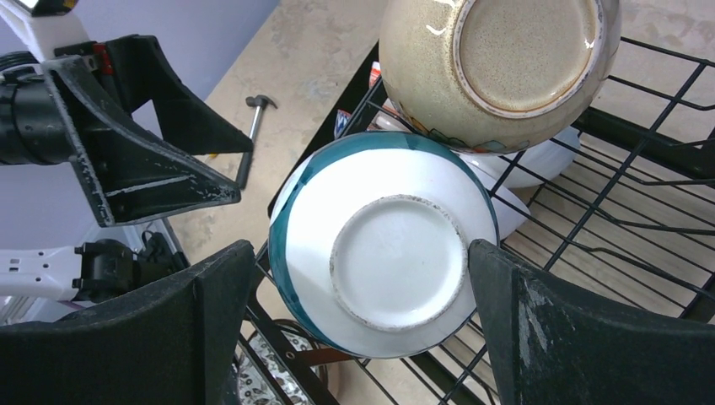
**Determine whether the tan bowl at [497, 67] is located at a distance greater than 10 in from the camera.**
no

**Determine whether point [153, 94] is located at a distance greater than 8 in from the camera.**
yes

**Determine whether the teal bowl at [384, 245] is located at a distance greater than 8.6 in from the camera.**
no

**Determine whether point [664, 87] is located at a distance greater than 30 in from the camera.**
no

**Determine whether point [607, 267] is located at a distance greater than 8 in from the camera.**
yes

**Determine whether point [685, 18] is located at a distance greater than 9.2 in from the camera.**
yes

